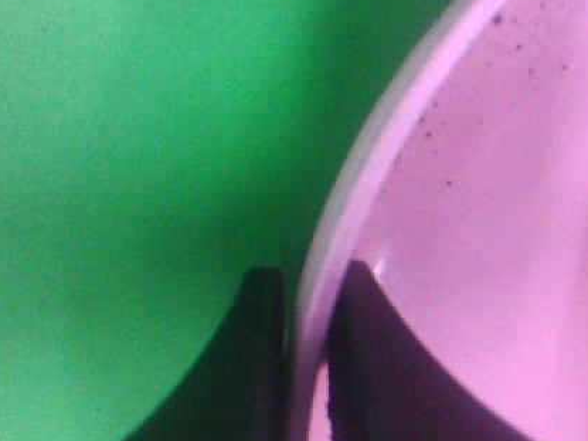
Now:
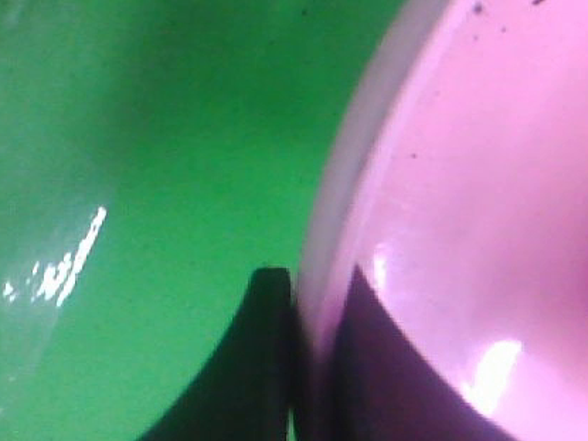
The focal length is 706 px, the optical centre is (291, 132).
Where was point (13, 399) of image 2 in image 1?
out of view
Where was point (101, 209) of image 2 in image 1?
out of view
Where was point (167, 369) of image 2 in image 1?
out of view
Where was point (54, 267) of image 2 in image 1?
out of view
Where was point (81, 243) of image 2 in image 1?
out of view
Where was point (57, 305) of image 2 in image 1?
out of view
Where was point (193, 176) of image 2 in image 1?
out of view
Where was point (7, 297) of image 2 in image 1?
out of view
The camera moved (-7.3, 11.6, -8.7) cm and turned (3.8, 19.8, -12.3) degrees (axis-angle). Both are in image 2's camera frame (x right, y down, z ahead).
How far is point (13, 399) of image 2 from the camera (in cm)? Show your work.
In image 1: out of view, so can't triangulate
Estimated depth: about 19.5 cm
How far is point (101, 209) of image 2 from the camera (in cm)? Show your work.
In image 1: out of view, so can't triangulate
Estimated depth: about 19.0 cm
